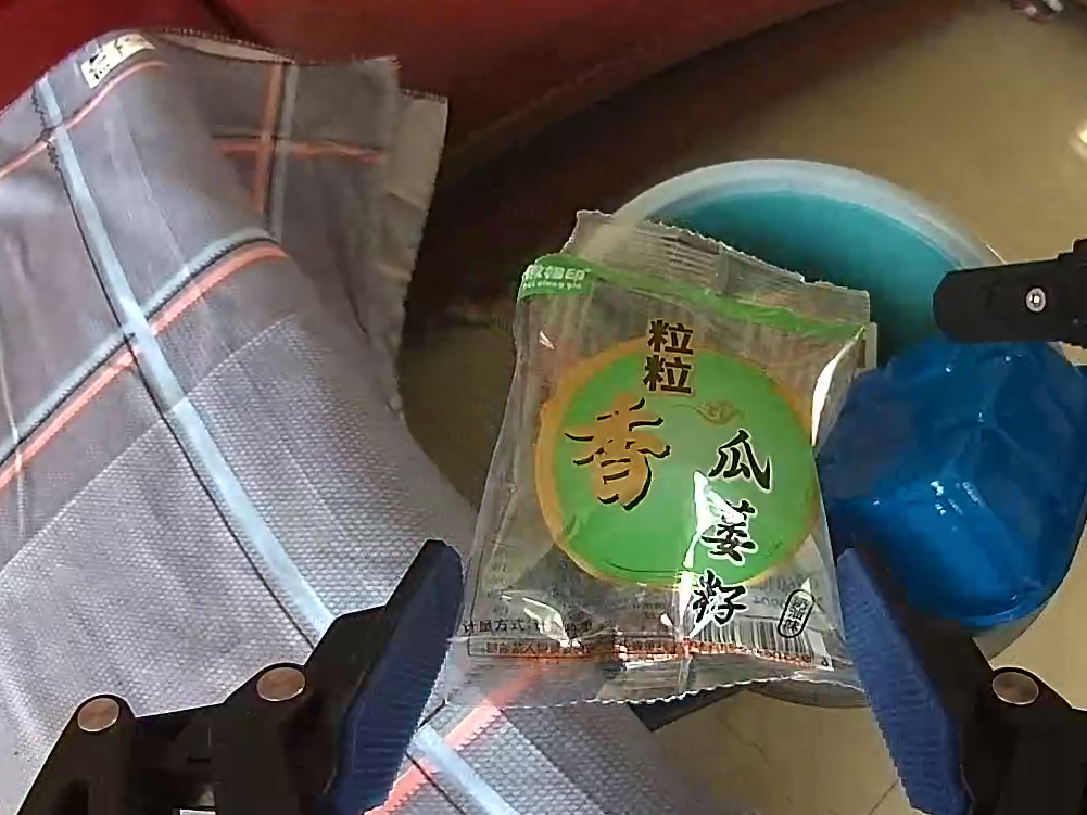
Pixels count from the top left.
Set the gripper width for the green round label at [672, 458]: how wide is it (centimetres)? approx. 4.8 cm
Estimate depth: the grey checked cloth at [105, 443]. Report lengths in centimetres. approx. 14.7 cm
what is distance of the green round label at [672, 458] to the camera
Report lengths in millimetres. approx. 111 mm
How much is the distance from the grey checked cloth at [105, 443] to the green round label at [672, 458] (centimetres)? approx. 16.4 cm
